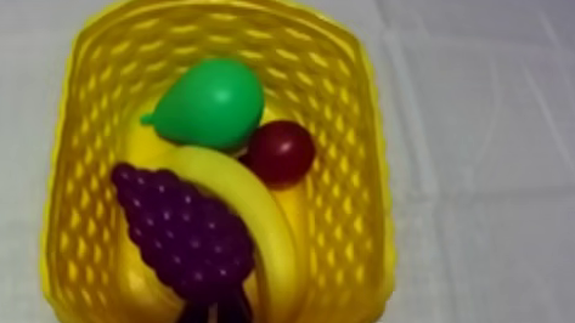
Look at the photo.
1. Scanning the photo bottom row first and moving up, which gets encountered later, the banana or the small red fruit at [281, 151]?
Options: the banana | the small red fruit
the small red fruit
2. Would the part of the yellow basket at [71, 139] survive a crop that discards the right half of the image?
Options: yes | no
yes
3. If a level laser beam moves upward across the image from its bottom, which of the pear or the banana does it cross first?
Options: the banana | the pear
the banana
